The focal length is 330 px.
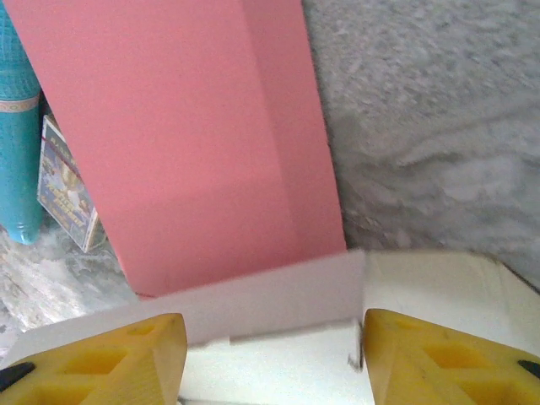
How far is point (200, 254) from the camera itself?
0.163 m

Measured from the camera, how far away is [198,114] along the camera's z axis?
0.130 metres

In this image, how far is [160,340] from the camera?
7.7 cm

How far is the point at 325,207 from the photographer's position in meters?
0.137

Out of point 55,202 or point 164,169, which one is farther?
point 55,202

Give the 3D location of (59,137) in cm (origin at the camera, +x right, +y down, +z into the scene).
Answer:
(-13.2, -4.0, 20.3)

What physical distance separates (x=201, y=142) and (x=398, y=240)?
9.2 cm

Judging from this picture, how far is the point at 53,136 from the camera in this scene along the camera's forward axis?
206 millimetres

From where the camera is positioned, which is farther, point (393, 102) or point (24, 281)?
point (24, 281)

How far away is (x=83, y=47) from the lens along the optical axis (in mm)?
145

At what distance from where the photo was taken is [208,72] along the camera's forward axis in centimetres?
12.1

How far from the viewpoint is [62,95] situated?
164mm

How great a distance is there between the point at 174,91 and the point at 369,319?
109 mm

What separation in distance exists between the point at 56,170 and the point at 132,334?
0.627ft

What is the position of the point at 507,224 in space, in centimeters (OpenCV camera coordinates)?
(8.4, 0.8, 11.5)

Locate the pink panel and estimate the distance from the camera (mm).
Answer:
[195, 143], 137 mm

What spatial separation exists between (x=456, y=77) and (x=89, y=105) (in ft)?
0.514

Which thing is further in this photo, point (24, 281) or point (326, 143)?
point (24, 281)
